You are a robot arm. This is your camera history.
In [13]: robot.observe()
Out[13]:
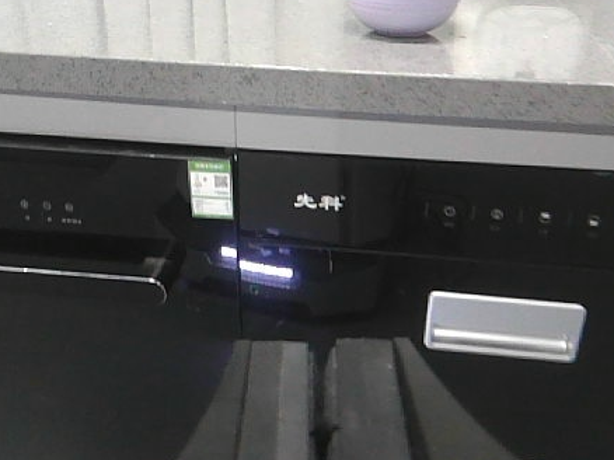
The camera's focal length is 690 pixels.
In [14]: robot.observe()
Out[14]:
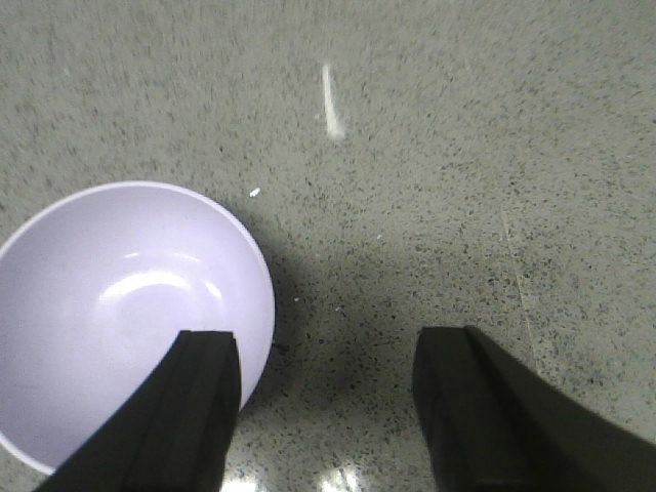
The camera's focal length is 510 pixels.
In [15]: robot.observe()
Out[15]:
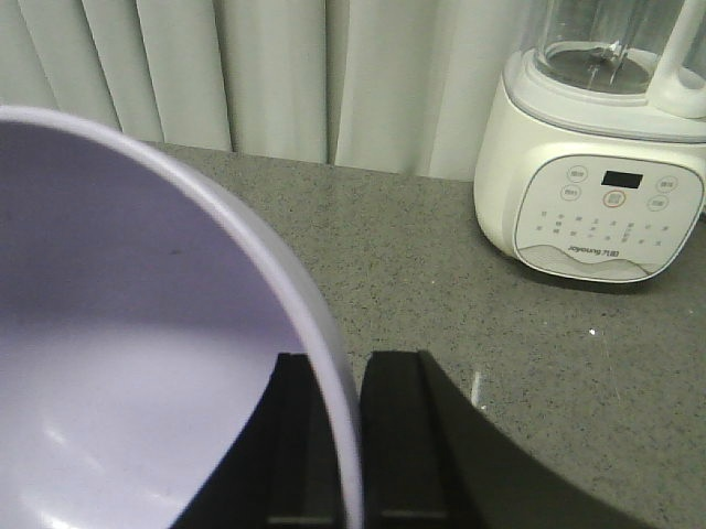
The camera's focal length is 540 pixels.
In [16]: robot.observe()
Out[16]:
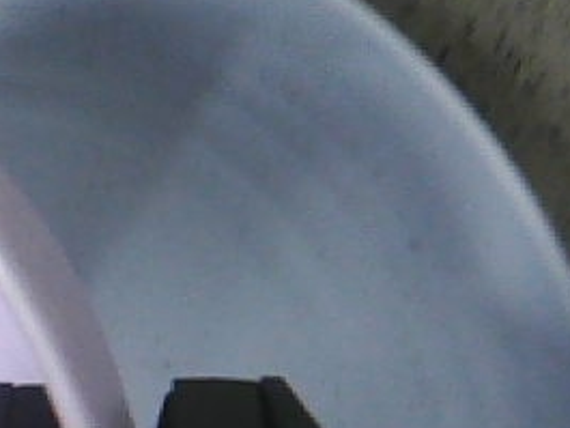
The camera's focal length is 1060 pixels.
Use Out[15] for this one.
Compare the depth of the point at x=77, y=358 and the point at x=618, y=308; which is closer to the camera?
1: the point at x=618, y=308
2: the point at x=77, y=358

2: the point at x=77, y=358

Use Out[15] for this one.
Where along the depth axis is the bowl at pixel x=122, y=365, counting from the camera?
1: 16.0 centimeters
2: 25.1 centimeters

1: 16.0 centimeters

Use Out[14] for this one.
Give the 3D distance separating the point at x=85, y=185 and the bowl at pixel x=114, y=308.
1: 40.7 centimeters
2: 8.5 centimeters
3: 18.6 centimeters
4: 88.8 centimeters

2: 8.5 centimeters

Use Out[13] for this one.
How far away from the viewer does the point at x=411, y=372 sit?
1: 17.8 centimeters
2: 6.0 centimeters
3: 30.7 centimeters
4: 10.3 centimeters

4: 10.3 centimeters

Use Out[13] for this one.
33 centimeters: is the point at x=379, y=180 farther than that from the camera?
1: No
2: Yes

2: Yes

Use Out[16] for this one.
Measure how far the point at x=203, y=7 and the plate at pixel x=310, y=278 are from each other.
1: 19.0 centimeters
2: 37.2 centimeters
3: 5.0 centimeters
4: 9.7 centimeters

3: 5.0 centimeters

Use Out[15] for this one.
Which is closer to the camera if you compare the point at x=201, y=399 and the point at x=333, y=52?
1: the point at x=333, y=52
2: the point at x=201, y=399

2: the point at x=201, y=399

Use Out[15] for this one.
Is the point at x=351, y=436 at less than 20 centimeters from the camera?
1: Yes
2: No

1: Yes

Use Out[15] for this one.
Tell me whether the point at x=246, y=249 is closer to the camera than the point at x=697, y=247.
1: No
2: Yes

2: Yes

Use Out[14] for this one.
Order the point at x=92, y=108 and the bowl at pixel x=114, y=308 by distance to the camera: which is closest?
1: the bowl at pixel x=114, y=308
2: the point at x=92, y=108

1: the bowl at pixel x=114, y=308

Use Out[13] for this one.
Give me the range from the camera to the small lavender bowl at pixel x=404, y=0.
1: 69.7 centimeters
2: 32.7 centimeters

1: 69.7 centimeters

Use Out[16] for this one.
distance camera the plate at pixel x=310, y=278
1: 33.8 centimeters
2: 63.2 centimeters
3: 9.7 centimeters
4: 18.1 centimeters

4: 18.1 centimeters

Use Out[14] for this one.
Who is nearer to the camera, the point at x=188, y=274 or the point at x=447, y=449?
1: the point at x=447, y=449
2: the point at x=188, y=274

1: the point at x=447, y=449

